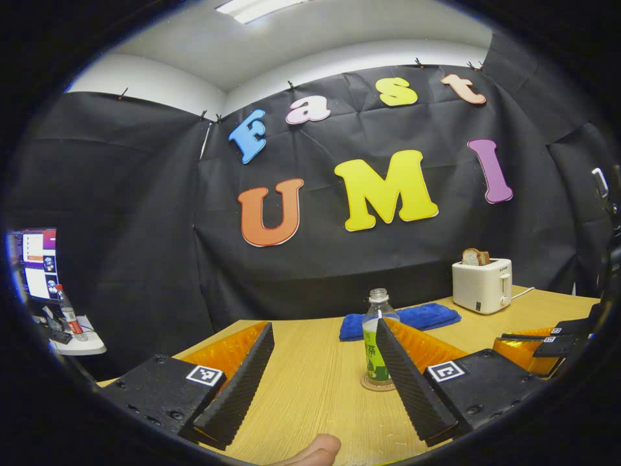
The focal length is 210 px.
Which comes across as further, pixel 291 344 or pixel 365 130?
pixel 365 130

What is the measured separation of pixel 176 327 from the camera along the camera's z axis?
632 millimetres

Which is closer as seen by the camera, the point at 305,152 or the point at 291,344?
the point at 291,344

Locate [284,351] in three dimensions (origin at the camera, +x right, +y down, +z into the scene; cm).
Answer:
(-7.0, 33.5, 43.5)

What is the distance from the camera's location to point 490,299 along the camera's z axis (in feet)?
1.140

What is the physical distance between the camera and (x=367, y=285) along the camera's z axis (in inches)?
25.57

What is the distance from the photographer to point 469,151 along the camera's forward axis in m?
0.577

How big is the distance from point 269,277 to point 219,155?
75.9 centimetres

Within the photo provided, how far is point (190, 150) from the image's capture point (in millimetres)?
931

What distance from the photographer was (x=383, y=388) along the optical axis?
220mm

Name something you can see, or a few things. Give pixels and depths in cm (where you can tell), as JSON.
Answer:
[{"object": "worktop", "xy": [308, 388], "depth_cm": 26.4}, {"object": "water bottle", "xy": [376, 336]}]

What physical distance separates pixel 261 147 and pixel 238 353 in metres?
0.973

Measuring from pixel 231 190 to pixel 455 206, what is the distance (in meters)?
0.918

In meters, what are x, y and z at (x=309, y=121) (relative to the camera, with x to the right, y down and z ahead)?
(-0.011, -0.580, 0.822)

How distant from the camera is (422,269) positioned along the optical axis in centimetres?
60.3

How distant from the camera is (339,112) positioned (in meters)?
0.781

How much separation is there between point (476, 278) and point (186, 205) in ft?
3.837

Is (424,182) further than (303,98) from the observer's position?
No
